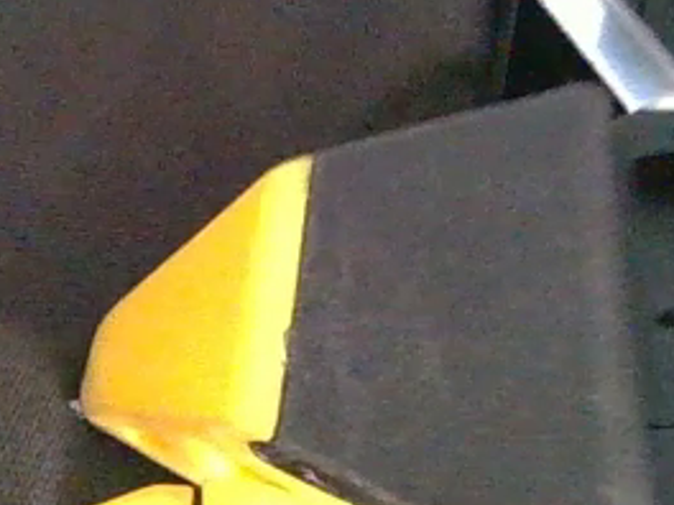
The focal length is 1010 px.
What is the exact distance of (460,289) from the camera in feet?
0.353

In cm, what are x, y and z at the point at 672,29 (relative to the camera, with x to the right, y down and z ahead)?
(5.2, -3.5, 16.4)

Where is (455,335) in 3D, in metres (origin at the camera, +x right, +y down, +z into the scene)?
(0.011, 0.008, 0.105)

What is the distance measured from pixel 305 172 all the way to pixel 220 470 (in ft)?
0.114

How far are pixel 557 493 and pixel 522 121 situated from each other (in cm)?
4.4

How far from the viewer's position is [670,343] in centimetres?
11.3

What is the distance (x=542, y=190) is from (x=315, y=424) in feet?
0.122

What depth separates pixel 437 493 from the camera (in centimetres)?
9.6

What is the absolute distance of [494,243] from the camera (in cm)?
11.1

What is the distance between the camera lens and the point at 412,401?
3.95 inches

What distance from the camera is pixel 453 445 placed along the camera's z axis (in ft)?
0.322

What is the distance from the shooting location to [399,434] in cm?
9.8

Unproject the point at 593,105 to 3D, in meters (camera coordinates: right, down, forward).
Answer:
(0.029, -0.017, 0.120)

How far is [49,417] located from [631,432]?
0.071 meters

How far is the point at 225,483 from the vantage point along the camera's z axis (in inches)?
3.56

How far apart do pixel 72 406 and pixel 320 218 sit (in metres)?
0.046

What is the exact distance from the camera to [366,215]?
11.3 cm

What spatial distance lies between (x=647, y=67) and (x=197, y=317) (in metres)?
0.090
